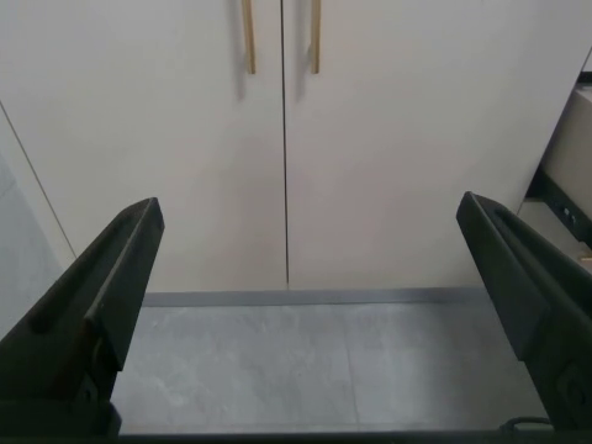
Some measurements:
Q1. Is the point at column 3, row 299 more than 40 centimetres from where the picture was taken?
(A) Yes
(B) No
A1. (A) Yes

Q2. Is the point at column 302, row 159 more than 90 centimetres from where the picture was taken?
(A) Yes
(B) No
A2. (B) No

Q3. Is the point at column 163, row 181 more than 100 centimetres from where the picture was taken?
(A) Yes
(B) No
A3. (B) No

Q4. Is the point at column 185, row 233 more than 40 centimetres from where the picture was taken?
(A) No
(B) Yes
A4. (B) Yes

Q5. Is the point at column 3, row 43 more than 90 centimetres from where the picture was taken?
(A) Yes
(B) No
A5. (B) No

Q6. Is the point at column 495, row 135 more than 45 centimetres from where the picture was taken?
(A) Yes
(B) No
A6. (A) Yes

